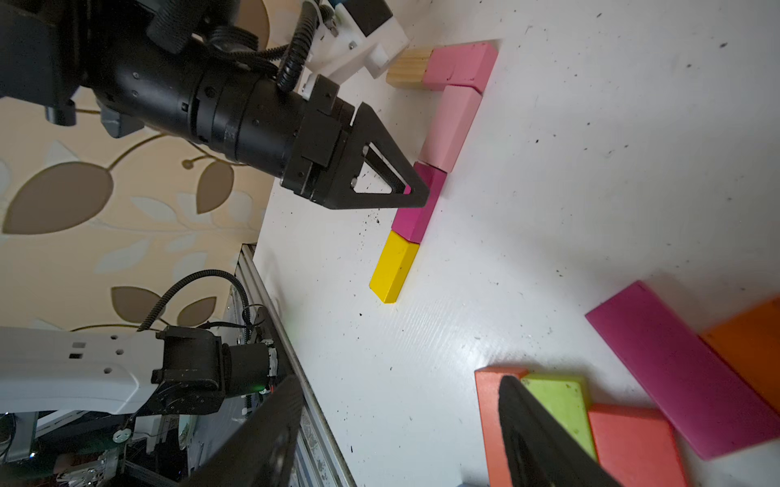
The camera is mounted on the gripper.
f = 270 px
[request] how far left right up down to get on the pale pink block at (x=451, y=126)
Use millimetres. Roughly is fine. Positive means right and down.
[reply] [+41, -66]
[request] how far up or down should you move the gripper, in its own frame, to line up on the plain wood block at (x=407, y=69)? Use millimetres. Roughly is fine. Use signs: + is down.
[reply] -106
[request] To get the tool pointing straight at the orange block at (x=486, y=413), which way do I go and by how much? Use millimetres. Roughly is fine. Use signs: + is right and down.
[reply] [+52, +72]
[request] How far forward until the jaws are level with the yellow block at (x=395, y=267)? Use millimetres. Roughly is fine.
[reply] 140
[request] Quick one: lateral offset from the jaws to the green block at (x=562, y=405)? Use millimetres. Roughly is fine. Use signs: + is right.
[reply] +82
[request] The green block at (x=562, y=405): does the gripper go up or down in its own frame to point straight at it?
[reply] down
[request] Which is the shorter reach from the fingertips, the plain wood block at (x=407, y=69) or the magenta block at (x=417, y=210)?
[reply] magenta block
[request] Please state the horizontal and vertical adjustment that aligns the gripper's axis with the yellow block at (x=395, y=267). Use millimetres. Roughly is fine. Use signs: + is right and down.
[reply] [-3, +40]
